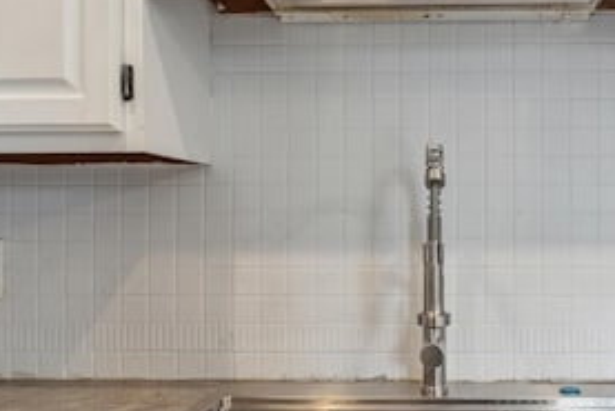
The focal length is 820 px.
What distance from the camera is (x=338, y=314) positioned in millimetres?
1578

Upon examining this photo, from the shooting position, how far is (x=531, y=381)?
150 centimetres

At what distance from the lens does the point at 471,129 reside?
5.05 feet

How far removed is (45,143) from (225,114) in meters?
0.38

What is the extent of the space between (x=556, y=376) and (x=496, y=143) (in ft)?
1.50

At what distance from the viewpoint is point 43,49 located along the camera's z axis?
4.35ft

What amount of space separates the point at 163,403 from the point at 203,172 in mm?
441

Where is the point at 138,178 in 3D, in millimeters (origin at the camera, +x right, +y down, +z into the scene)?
(-314, -48, 1656)

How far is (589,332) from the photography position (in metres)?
1.48

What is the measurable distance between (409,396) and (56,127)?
0.73 m

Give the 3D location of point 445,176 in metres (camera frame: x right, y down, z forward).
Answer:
(0.25, -0.05, 1.48)

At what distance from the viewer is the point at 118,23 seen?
132 centimetres

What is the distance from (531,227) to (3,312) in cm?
103

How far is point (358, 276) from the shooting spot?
1.57 metres

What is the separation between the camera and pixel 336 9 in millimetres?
1437

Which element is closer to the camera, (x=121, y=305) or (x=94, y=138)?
(x=94, y=138)

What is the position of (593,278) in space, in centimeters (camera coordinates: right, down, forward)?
(54, 14, 148)

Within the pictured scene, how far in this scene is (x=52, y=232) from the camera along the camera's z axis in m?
1.68

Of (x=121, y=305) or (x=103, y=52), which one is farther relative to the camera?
(x=121, y=305)

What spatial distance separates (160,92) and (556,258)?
0.76 meters

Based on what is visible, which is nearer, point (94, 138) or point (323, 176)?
point (94, 138)
